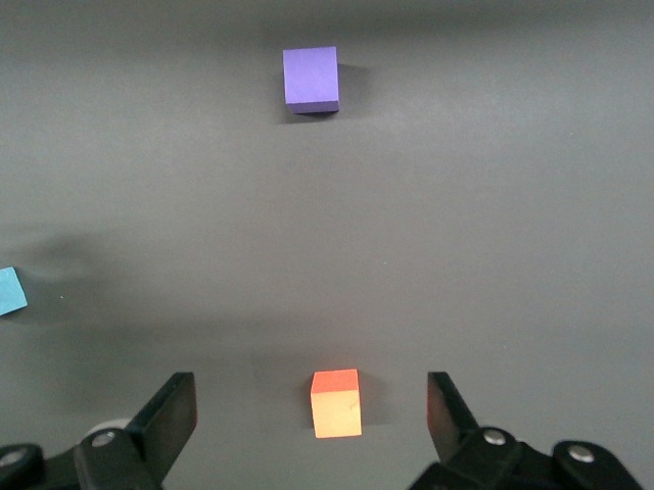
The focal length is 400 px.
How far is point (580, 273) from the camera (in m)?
0.52
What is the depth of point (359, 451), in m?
0.57
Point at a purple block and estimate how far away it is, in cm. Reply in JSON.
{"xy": [310, 68], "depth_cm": 45.0}
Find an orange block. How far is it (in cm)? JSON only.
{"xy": [334, 388], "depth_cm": 50.9}
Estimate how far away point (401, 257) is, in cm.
53.0
